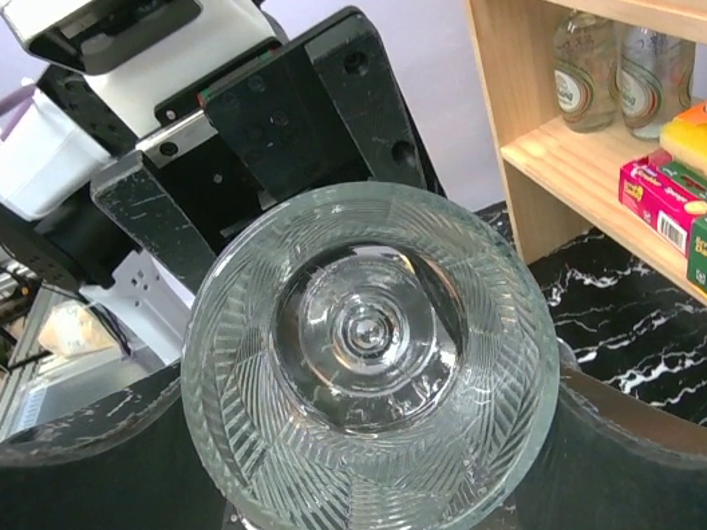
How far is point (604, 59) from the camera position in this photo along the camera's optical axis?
1.746 ft

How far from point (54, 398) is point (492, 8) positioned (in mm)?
950

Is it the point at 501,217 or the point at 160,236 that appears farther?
the point at 501,217

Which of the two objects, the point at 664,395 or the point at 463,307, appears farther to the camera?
the point at 664,395

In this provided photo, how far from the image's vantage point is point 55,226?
46.4 cm

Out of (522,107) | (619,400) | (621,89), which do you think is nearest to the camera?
(619,400)

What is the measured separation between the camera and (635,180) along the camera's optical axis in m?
0.461

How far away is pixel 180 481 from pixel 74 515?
3.3 centimetres

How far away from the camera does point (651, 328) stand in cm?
63.0

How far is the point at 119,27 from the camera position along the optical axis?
15.6 centimetres

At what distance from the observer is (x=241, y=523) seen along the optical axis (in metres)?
0.645

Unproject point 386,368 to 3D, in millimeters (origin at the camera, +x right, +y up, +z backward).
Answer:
(6, -20, -99)

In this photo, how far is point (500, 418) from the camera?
0.295 ft

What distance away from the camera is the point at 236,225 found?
21.2 centimetres

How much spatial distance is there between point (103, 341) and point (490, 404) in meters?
1.035

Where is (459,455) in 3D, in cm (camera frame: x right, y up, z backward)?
(1.9, -3.3, -9.0)

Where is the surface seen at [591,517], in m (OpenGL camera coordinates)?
(0.036, -0.038, -0.077)

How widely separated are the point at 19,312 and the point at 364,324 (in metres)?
1.776

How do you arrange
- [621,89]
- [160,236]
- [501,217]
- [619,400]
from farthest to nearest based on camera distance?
[501,217] > [621,89] > [160,236] > [619,400]

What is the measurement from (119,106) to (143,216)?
0.130ft

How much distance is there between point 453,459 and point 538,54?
0.591 metres

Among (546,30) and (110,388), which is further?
(110,388)

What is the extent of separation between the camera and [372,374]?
9.9 cm
